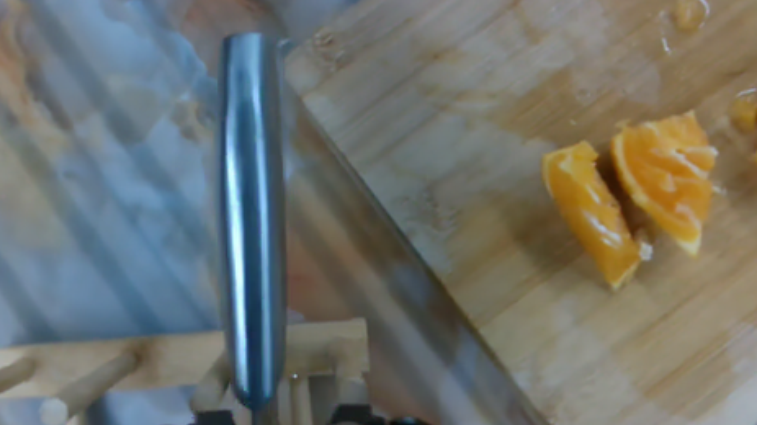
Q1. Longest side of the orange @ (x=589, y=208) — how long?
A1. 0.059 m

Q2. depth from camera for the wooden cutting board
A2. 0.303 m

